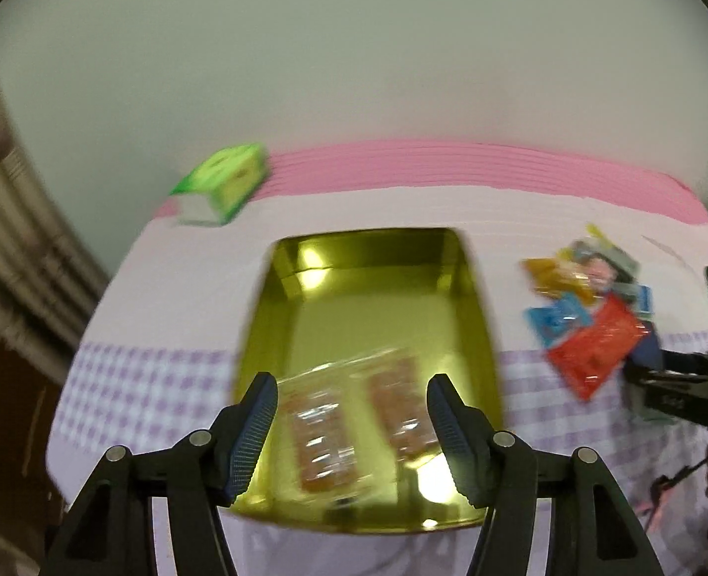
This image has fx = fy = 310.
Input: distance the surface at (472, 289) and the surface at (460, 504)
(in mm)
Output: ~162 mm
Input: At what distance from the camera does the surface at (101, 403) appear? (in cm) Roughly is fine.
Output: 23 cm, roughly.
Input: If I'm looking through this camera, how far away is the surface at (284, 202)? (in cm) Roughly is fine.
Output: Depth: 41 cm.
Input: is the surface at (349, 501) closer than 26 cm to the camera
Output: yep
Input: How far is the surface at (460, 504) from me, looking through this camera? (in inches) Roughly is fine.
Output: It's roughly 6 in from the lens.
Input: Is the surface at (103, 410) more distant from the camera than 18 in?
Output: nope
